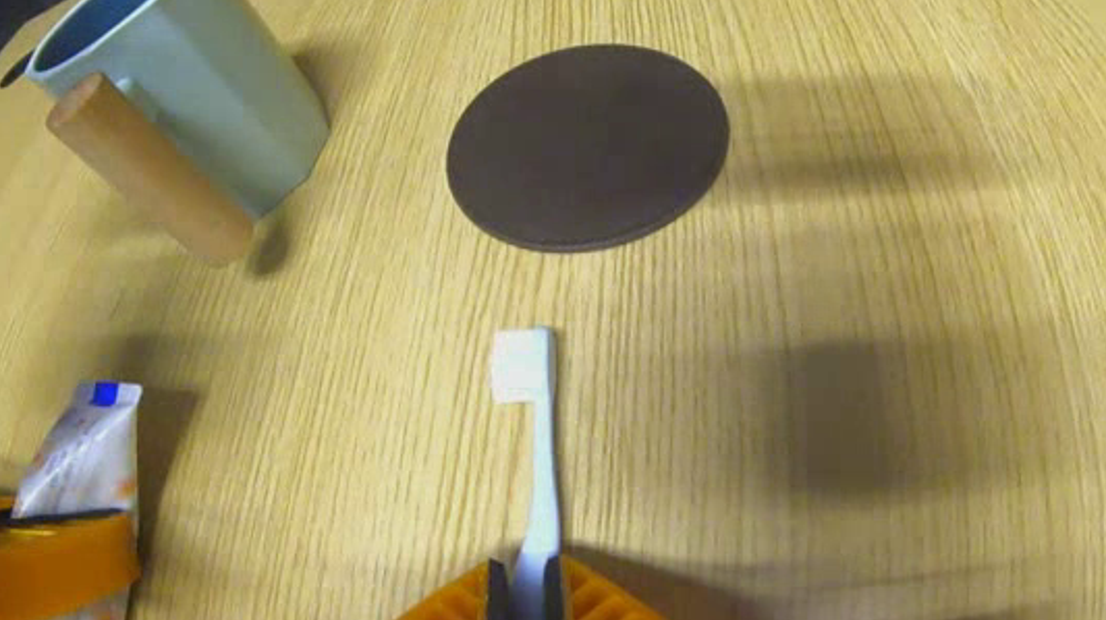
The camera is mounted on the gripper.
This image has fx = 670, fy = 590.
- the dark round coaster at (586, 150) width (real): 8.7 centimeters.
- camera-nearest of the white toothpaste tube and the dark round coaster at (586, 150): The white toothpaste tube.
